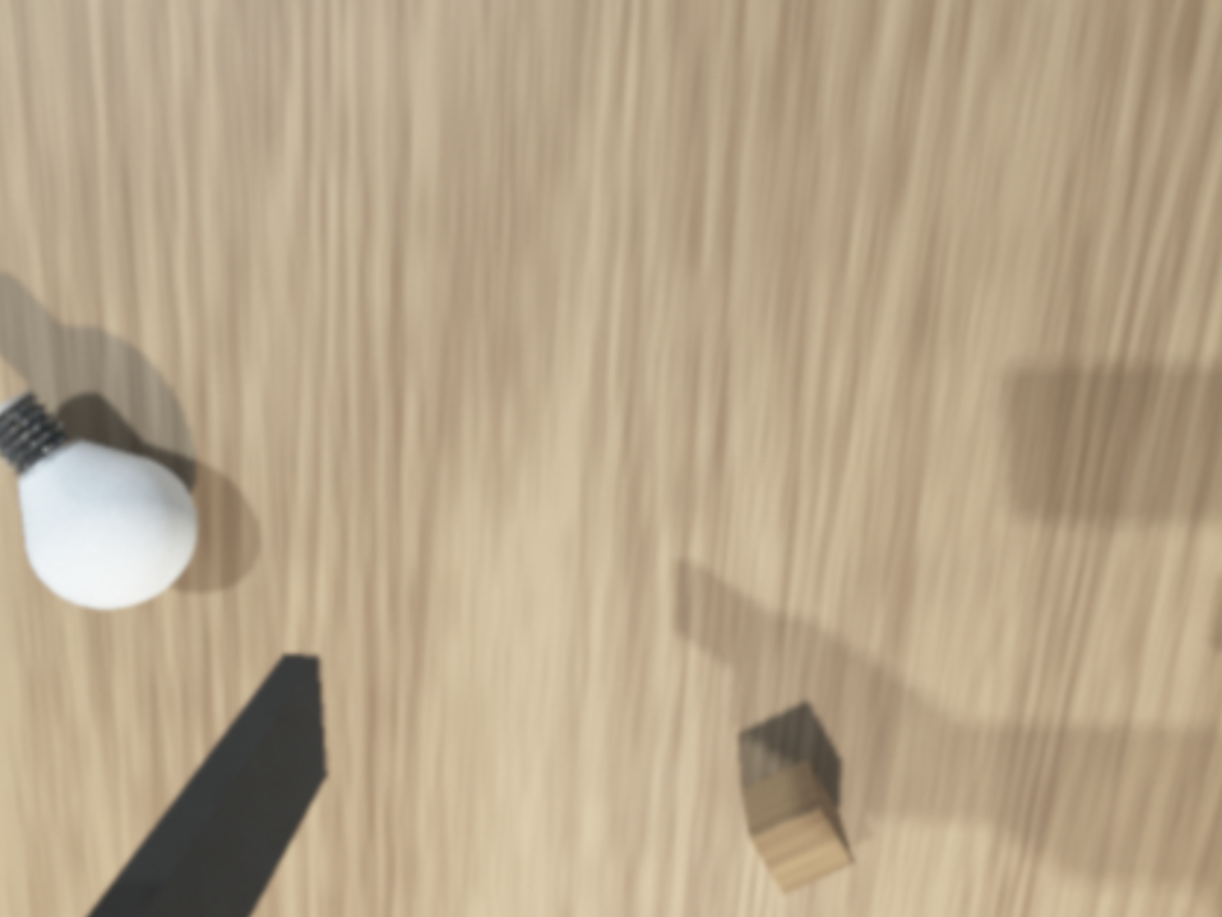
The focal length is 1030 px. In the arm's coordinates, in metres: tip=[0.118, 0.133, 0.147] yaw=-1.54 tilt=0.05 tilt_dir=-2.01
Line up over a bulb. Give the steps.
Bulb: pixel (92, 508)
Where the gripper would land: (712, 446)
Error right in the picture ≈ -0.121 m
Error up in the picture ≈ -0.004 m
Picture right, in the arm's axes = (cos(yaw), sin(yaw)) = (cos(-1.54), sin(-1.54)) = (0.031, -1.000)
Picture up, in the arm's axes = (-sin(yaw), cos(yaw)) = (1.000, 0.031)
Move = error right × picture right + error up × picture up = -0.121 × (0.031, -1.000) + (-0.004) × (1.000, 0.031) = (-0.008, 0.121) m
New position = tip + move = (0.118, 0.133) + (-0.008, 0.121) = (0.110, 0.254) m
Length of the move = √((-0.008)² + 0.121²) = 0.121 m
Lined up before moving (within 0.02 m)? 0.121 ≥ 0.02, so no
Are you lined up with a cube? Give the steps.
Cube: pixel (795, 827)
Where the gripper would land: (712, 446)
Error right in the picture ≈ 0.020 m
Error up in the picture ≈ -0.083 m
Picture right, in the arm's axes = (cos(yaw), sin(yaw)) = (cos(-1.54), sin(-1.54)) = (0.031, -1.000)
Picture up, in the arm's axes = (-sin(yaw), cos(yaw)) = (1.000, 0.031)
Move = error right × picture right + error up × picture up = 0.020 × (0.031, -1.000) + (-0.083) × (1.000, 0.031) = (-0.082, -0.023) m
New position = tip + move = (0.118, 0.133) + (-0.082, -0.023) = (0.036, 0.110) m
Length of the move = √((-0.082)² + (-0.023)²) = 0.085 m
Lined up (within 0.02 m)? 0.085 ≥ 0.02, so no
